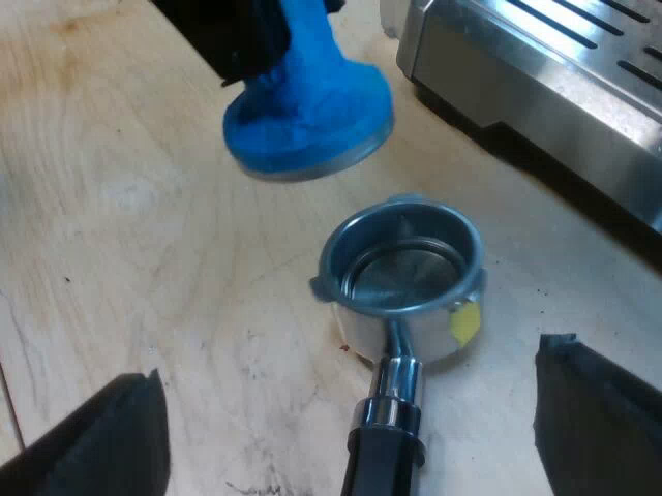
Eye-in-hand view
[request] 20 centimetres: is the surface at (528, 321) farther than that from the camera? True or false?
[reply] true
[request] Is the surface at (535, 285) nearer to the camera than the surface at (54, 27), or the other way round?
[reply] the surface at (535, 285)
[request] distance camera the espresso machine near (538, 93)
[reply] 26.6 centimetres
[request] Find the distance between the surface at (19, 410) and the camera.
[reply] 24.9 centimetres
